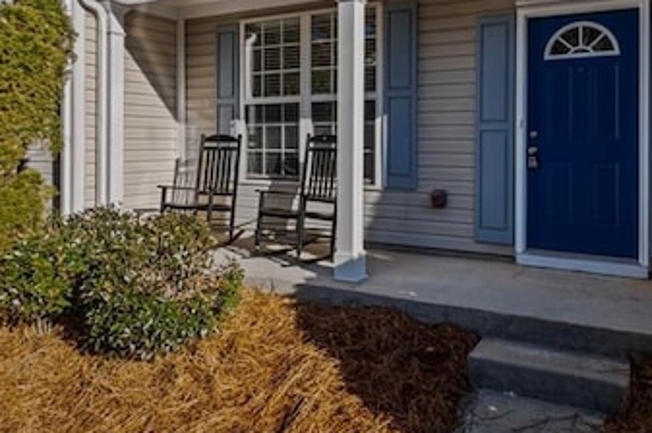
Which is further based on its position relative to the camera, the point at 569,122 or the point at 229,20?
the point at 229,20

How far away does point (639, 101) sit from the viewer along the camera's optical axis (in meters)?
3.59

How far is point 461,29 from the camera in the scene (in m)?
4.31

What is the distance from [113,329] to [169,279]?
356 mm

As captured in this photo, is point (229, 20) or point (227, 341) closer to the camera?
point (227, 341)

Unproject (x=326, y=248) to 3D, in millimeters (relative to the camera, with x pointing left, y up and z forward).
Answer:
(-22, -255, 4895)

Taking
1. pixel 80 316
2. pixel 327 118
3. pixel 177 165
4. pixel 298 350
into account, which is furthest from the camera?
pixel 177 165

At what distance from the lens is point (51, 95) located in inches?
162

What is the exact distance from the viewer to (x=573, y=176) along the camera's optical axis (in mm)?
3944

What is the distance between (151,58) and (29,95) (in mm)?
1893

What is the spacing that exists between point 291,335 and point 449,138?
7.18 ft

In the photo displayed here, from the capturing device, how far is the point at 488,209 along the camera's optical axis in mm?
4351

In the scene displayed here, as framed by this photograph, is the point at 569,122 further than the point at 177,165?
No

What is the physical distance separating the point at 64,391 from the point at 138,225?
3.39ft

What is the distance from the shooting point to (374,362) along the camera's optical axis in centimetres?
289

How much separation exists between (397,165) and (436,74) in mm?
850

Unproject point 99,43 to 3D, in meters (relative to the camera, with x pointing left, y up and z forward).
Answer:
(2.03, 1.59, 5.09)

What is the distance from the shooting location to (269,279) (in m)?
3.96

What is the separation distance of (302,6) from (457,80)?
5.67 ft

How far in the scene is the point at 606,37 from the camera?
12.1ft

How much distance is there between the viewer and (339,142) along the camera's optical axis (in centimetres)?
377

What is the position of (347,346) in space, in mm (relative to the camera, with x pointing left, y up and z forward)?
(-129, -671, 3035)

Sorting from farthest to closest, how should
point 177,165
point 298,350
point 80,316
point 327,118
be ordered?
point 177,165
point 327,118
point 80,316
point 298,350
